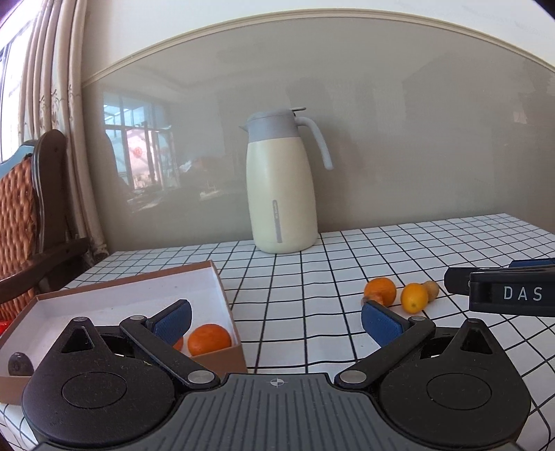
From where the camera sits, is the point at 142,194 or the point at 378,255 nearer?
the point at 378,255

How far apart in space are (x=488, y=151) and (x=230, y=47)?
0.738m

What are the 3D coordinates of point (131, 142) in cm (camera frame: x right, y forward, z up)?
(-39.8, 58.9, 26.7)

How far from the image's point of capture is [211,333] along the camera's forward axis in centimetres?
22.4

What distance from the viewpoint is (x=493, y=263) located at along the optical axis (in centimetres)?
31.9

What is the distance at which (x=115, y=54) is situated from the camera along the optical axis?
0.516 m

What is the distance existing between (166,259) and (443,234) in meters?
0.606

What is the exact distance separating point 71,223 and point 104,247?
13.4cm

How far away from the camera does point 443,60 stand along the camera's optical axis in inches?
17.95

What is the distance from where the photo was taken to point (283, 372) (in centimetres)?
21.4

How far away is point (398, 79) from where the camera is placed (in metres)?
0.494

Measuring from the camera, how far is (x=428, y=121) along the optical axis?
516mm

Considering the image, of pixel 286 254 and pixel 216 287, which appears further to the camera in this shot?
pixel 286 254

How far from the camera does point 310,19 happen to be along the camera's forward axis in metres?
0.464

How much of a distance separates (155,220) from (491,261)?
30.15 inches

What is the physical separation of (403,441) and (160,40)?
83.2 cm

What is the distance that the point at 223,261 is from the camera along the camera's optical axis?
49.6cm

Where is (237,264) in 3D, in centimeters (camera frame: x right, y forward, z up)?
(-7.4, 47.3, -4.5)

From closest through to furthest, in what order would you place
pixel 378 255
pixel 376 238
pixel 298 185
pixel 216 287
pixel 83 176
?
pixel 216 287, pixel 378 255, pixel 298 185, pixel 376 238, pixel 83 176

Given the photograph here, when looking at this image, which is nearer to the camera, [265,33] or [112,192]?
[265,33]

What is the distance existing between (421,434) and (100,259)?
0.828m

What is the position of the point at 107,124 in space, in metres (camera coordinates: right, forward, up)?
(-0.492, 0.575, 0.334)

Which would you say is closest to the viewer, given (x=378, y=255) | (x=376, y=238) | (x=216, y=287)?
(x=216, y=287)
